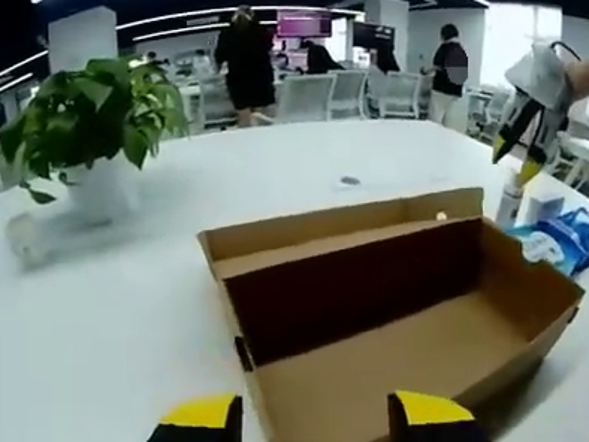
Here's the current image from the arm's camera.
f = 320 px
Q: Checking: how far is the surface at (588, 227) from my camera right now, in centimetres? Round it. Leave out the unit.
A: 35
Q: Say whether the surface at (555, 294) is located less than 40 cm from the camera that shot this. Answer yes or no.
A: yes
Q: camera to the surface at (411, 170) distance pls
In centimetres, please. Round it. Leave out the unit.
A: 68
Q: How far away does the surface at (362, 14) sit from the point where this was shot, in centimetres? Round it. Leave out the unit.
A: 593
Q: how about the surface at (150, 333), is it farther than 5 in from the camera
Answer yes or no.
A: yes
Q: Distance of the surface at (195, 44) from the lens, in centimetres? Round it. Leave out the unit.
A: 561
